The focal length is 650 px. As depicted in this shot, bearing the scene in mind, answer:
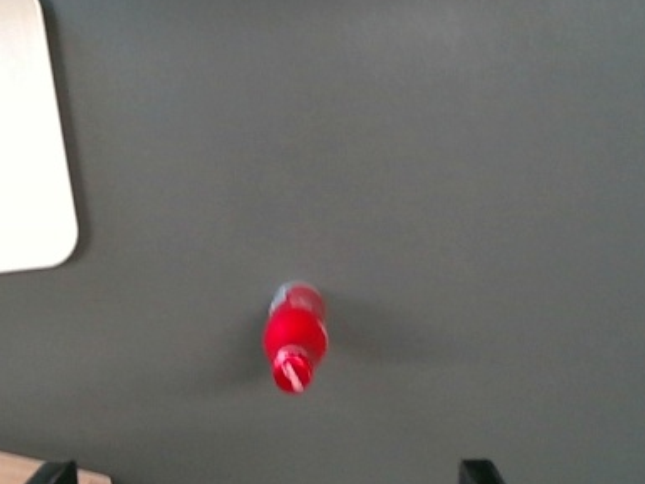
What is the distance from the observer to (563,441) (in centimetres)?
64.2

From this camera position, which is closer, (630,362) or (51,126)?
(51,126)

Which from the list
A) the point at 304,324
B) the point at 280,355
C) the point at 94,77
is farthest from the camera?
the point at 94,77

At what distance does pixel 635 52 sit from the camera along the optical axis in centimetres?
59.6

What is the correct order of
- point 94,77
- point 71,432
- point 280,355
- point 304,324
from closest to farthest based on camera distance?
1. point 280,355
2. point 304,324
3. point 94,77
4. point 71,432

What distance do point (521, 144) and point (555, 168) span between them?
1.53 inches

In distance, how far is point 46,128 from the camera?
1.935 feet

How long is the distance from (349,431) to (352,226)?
7.97 inches

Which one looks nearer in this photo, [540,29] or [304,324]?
[304,324]

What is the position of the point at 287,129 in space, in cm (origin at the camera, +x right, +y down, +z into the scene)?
(-3.3, -10.3, 59.8)

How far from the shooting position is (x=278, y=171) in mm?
602

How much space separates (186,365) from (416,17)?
1.282ft

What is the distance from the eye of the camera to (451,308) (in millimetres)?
622

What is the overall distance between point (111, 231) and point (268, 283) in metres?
0.156

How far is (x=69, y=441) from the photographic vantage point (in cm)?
62.6

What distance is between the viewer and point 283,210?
60.6 centimetres

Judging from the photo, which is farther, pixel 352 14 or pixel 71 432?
pixel 71 432

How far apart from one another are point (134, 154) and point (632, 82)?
1.518 feet

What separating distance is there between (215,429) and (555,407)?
0.335m

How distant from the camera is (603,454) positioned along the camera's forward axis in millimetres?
645

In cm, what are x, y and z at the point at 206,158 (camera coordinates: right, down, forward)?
(-10.8, -7.8, 59.8)

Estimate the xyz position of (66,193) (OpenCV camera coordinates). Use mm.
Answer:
(-240, -45, 597)

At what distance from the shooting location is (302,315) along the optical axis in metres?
0.529
